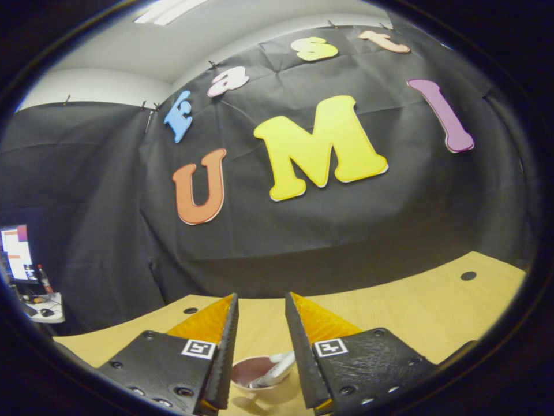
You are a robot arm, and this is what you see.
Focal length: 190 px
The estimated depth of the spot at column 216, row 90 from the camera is 28.0 inches.
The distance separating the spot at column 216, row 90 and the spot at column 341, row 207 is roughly 33.2 inches.
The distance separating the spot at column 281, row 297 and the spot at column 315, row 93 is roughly 30.7 inches.
